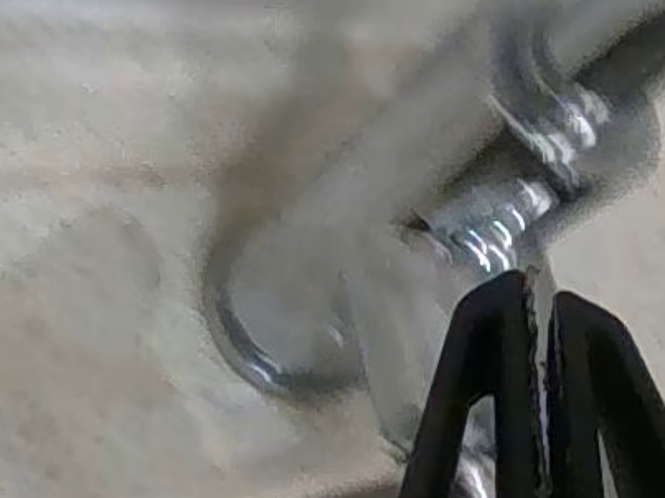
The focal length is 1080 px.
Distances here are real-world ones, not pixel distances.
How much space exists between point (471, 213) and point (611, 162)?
0.035 m

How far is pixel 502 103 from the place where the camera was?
0.216 m

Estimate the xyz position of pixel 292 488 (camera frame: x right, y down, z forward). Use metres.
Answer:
(-0.009, 0.059, 0.260)

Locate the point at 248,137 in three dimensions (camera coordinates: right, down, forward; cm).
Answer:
(-2.2, -2.9, 29.3)

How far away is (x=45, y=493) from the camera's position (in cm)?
22.8

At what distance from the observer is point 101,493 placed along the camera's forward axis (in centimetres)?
23.4

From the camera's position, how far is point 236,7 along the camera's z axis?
270 mm

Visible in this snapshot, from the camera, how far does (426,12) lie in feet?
0.977

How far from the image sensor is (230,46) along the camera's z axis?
277mm

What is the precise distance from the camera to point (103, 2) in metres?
0.251

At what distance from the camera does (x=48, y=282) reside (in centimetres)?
25.4

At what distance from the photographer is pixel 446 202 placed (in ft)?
0.776

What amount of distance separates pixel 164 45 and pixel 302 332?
0.076 metres

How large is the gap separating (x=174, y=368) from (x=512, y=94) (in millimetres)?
104

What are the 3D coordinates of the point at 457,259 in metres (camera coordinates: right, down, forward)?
(0.028, 0.003, 0.239)
